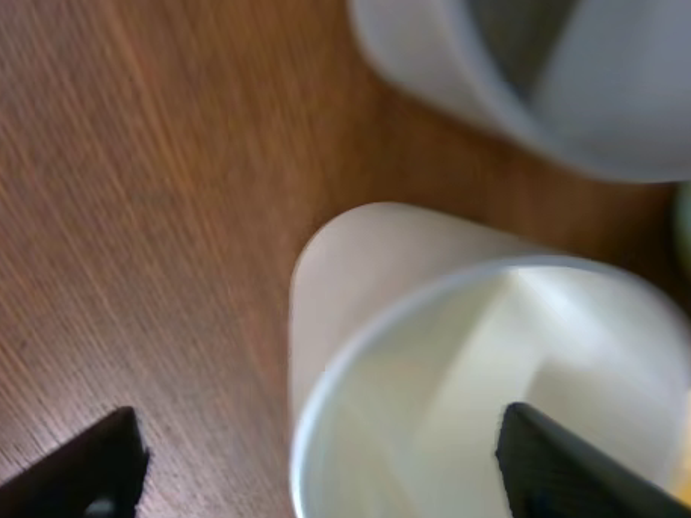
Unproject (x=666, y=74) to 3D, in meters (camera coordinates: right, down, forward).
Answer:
(0.060, -0.035, 0.093)

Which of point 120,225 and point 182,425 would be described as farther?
point 182,425

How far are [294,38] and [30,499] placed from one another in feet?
0.404

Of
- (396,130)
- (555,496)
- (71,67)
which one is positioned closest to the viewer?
(555,496)

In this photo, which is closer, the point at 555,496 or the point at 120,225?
the point at 555,496

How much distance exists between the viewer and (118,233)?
5.63 inches

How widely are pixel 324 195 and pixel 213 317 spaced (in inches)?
2.10

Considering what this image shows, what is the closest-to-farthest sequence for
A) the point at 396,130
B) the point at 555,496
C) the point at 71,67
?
the point at 555,496, the point at 71,67, the point at 396,130

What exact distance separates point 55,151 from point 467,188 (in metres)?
0.125

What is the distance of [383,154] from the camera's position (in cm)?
15.3

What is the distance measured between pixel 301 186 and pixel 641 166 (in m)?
0.095

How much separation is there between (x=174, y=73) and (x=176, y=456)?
0.419 feet

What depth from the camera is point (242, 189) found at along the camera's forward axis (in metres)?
0.147

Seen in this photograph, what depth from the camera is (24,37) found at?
12.3 cm

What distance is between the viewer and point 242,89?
138 mm

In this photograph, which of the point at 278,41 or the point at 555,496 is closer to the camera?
the point at 555,496

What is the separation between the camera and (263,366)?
0.167m

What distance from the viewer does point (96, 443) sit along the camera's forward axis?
0.076 meters

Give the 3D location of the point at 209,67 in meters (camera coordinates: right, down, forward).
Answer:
(-0.038, -0.053, 0.134)

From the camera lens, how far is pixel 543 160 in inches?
6.55

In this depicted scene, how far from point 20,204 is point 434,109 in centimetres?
12.5

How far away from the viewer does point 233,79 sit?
0.137 meters

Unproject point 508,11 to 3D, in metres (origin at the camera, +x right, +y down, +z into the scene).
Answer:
(0.048, -0.074, 0.147)
